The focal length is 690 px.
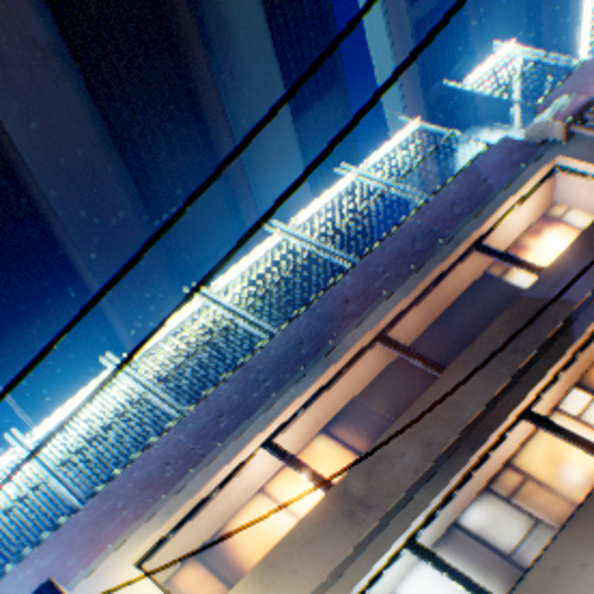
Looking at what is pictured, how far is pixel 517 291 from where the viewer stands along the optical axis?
44.2 ft

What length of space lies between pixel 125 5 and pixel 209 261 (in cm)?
908

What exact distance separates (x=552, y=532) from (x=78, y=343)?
63.9 feet

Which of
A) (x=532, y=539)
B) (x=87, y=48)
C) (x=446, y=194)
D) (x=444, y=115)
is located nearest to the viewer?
(x=532, y=539)

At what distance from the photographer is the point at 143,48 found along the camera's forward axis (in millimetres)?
23945

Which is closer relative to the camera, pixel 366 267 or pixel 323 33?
pixel 366 267

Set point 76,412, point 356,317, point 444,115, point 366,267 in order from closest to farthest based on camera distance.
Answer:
1. point 76,412
2. point 356,317
3. point 366,267
4. point 444,115

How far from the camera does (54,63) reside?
2046 centimetres

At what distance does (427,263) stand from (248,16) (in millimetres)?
14339

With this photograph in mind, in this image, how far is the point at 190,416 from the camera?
38.1ft

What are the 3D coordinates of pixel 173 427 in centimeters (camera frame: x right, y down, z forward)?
(-210, 225, 1167)

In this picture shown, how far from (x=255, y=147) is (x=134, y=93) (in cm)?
436

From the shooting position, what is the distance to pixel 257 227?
404 cm

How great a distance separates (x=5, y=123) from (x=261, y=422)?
12994mm

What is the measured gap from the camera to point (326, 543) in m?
9.18

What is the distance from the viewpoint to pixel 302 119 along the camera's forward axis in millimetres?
29228

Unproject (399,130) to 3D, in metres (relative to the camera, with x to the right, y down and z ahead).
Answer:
(4.94, -7.53, 34.87)

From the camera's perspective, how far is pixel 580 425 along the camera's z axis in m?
10.8

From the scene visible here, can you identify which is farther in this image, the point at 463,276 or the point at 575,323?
the point at 463,276

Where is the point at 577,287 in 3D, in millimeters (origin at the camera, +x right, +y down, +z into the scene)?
(4765, -117, 11709)

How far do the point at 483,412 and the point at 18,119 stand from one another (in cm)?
1554

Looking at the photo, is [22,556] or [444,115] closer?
[22,556]

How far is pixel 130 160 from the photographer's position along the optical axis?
24641mm
